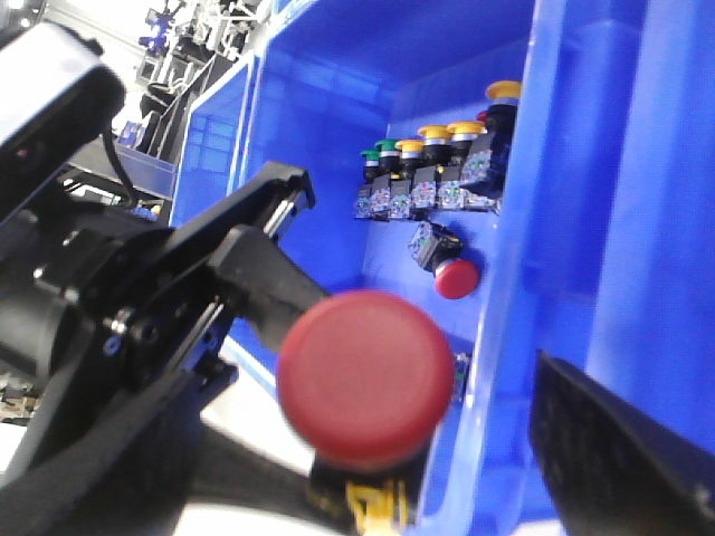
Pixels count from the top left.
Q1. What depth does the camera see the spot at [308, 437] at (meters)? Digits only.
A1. 0.102

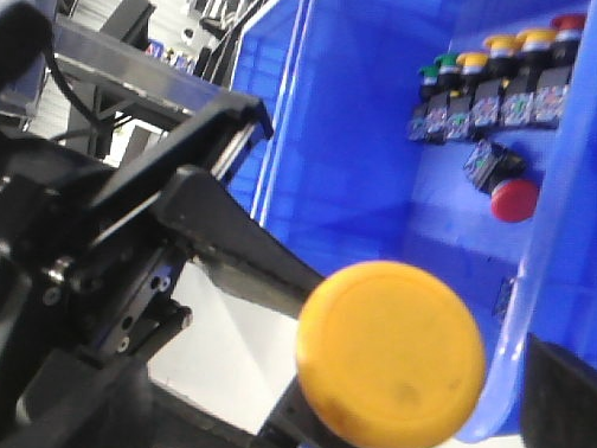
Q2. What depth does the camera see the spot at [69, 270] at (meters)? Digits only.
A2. 0.168

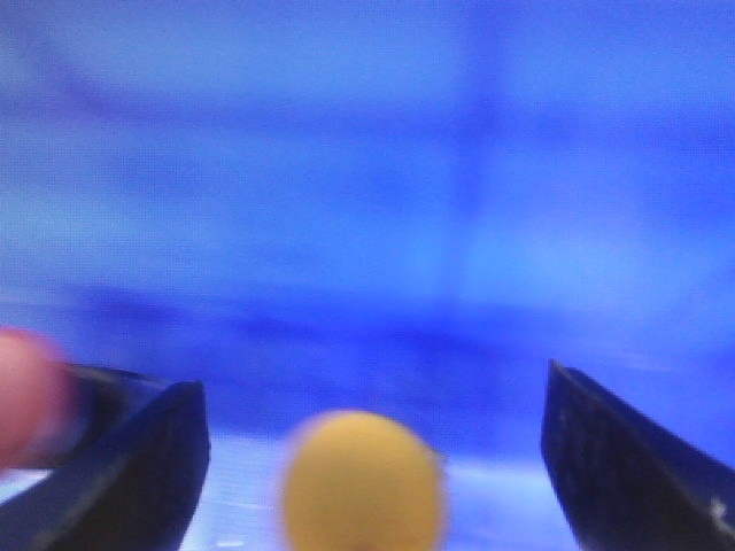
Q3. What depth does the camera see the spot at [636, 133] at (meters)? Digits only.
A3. 0.159

